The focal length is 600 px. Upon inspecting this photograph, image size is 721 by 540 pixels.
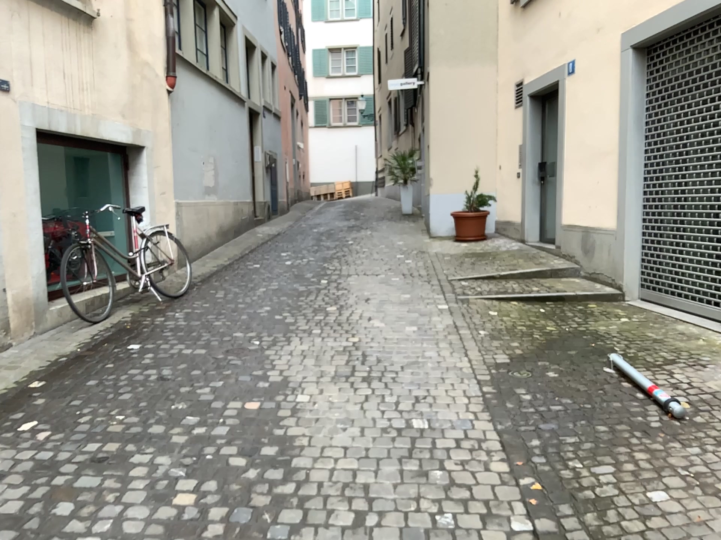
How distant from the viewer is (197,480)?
103 inches

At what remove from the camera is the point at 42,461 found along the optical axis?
281 centimetres

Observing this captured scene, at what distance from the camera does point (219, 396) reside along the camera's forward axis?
3.53 m

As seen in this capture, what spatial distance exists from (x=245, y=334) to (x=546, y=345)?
2.29 metres

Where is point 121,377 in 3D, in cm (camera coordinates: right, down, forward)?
(-150, 69, 387)

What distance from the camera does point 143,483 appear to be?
259cm

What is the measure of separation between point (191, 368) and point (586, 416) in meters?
2.45

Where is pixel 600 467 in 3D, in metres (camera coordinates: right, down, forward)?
(1.07, 0.86, 2.63)

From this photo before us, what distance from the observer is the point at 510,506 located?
241cm

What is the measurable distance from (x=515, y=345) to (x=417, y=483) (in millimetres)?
2067

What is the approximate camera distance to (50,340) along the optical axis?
4.71m

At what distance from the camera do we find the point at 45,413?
3.33 m

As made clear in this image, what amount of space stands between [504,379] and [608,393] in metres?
0.60

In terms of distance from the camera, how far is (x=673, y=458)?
2662mm

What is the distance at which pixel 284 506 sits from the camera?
96.2 inches

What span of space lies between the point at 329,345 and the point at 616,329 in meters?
2.30

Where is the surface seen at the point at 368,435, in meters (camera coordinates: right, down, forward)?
(0.07, 0.83, 3.02)
